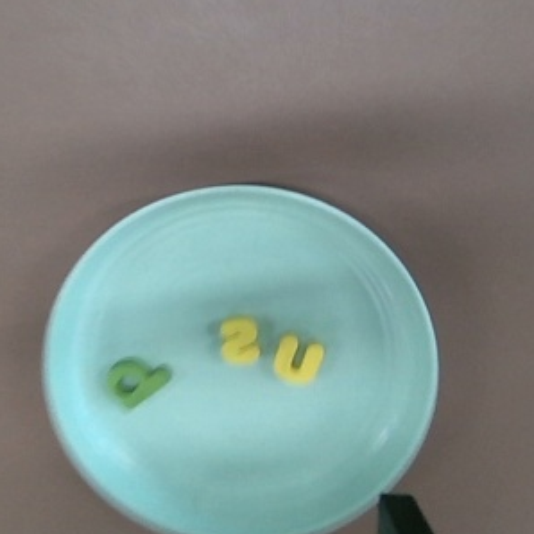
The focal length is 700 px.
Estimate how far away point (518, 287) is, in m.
0.356
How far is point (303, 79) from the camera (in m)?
0.336
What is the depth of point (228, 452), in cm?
38.4
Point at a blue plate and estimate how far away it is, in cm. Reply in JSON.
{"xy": [248, 452], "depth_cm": 38.4}
